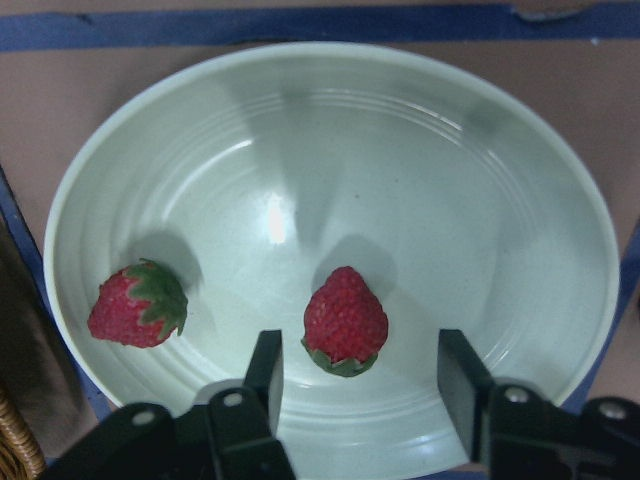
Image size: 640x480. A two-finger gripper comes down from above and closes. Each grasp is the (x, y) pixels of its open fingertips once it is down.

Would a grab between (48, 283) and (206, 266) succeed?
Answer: Yes

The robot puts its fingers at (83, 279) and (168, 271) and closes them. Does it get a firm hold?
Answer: No

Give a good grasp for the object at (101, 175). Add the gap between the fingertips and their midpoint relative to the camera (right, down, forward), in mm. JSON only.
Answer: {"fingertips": [[47, 305], [222, 278]], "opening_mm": 77, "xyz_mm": [-77, 21, 182]}

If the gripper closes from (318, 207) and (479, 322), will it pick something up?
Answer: No

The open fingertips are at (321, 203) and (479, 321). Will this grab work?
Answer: No

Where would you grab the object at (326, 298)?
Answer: [[276, 313], [417, 323]]

